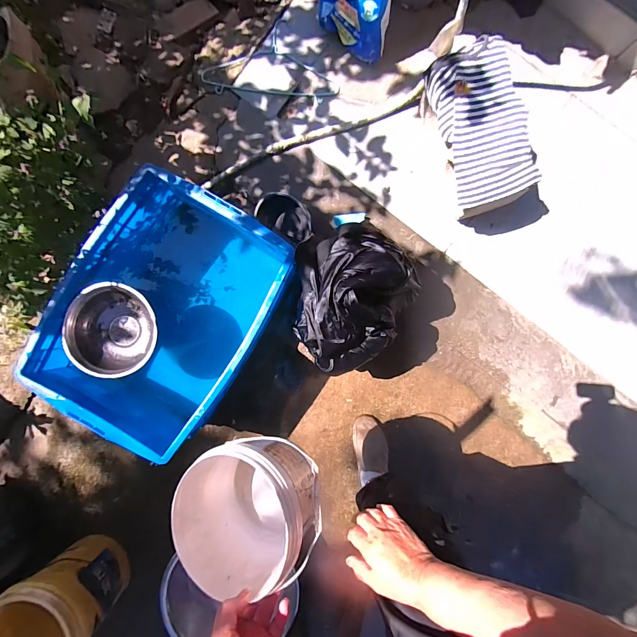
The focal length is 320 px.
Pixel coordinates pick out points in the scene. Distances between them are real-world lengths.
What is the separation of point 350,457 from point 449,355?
1.482ft

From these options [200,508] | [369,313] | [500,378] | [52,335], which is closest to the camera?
[200,508]

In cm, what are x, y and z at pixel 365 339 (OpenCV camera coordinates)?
(11.3, 5.2, 77.4)

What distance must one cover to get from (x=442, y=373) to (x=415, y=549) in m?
0.614

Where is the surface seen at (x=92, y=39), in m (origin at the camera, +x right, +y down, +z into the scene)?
(-0.779, -0.964, 1.105)

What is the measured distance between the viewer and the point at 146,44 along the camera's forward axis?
1.099 meters

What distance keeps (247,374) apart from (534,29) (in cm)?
138.4

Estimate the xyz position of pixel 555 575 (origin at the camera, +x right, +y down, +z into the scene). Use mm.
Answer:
(750, 814, 1013)

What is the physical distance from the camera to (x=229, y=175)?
3.366ft

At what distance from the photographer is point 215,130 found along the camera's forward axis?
3.424 ft

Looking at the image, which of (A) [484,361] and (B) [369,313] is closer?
(B) [369,313]

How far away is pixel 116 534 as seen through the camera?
1.062m

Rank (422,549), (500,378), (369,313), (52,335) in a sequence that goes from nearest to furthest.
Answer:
(422,549), (369,313), (52,335), (500,378)

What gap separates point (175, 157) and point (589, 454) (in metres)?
1.602

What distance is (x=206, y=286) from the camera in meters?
0.990

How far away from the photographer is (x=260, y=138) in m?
1.039

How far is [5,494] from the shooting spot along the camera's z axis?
3.374ft

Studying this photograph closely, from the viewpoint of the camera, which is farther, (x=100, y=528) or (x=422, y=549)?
(x=100, y=528)

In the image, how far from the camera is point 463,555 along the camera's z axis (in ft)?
3.319

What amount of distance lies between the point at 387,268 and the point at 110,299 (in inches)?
27.45

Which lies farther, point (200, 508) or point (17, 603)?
point (17, 603)

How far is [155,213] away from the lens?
889 millimetres

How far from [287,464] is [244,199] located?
864 mm
